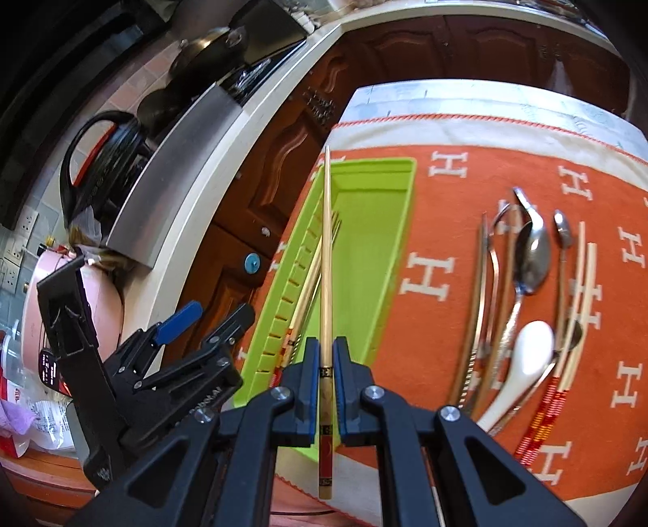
Point (422, 303) lies at roughly 9 inches from the camera.
For point (347, 82) versus point (173, 439), closer to the camera is point (173, 439).
From the look of it, point (434, 218) is 9 inches from the camera.
Measured from the camera, point (487, 264) sits behind point (435, 441) by 5 inches.
The distance from the camera to point (362, 430) comes out to 3 inches.
Point (487, 264) lies at a distance from point (434, 218) of about 3 inches.
